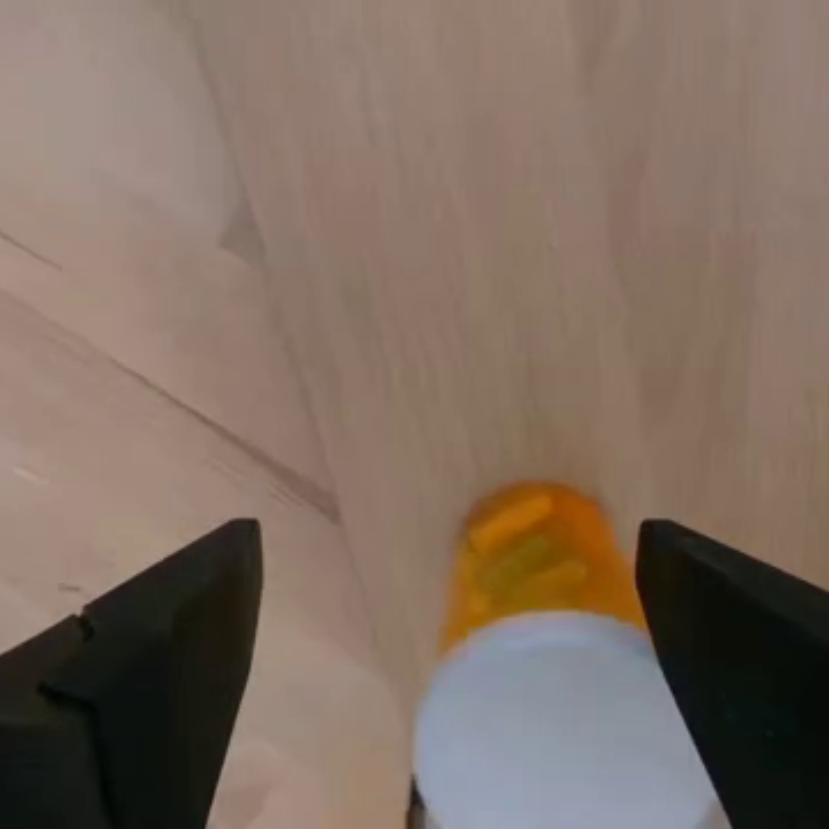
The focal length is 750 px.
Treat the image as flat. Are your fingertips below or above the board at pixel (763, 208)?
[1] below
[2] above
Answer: 1
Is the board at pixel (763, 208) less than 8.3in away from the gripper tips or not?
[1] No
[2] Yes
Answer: 2
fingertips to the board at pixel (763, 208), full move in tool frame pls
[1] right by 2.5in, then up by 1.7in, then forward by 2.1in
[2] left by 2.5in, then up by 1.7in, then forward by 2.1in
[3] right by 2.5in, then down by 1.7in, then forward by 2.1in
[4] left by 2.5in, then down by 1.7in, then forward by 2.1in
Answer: 1
